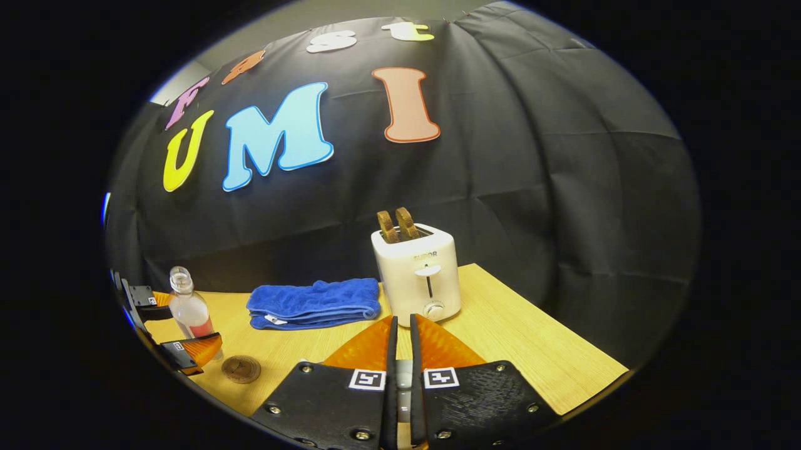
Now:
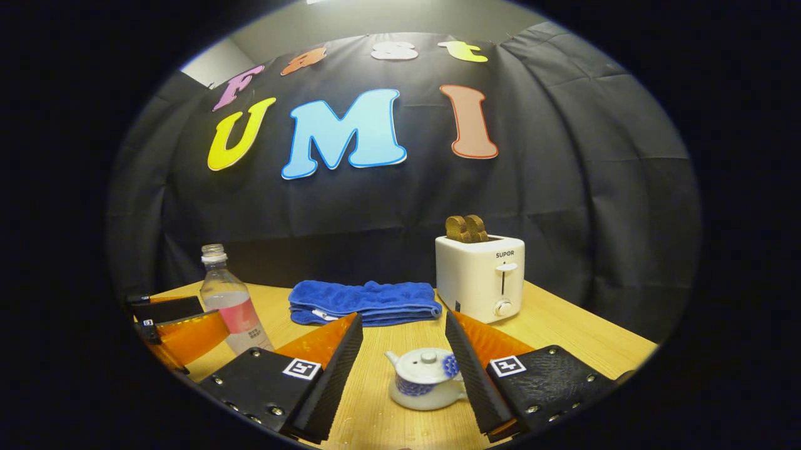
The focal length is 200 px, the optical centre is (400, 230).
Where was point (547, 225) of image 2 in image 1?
[500, 206]
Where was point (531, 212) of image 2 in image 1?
[481, 194]
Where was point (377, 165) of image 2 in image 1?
[305, 166]
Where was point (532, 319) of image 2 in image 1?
[473, 319]
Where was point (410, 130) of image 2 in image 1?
[340, 123]
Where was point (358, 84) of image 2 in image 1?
[289, 83]
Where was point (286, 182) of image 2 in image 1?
[228, 194]
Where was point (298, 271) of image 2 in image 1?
[255, 277]
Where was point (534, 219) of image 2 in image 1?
[485, 200]
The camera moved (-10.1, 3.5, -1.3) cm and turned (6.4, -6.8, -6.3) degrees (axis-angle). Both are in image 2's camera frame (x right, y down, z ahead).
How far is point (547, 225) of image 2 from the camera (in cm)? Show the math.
Same point in image 1: (500, 206)
Lens distortion: too large to triangulate
Estimated depth ≈ 49.2 cm
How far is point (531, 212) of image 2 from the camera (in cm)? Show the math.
Same point in image 1: (481, 194)
Lens distortion: too large to triangulate
Estimated depth ≈ 52.3 cm
